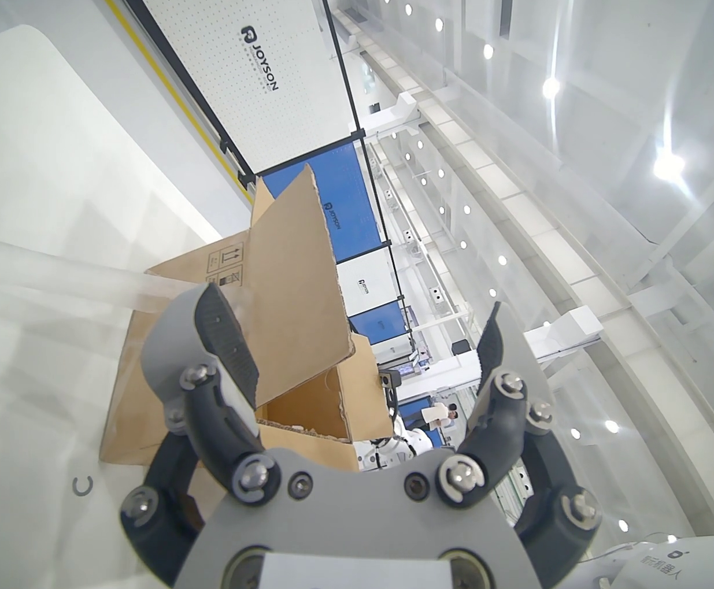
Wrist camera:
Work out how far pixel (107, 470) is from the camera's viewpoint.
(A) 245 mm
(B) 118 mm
A
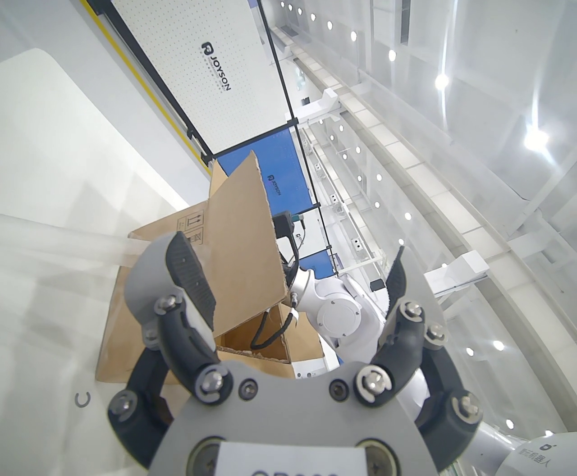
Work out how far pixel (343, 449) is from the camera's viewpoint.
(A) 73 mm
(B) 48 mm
B
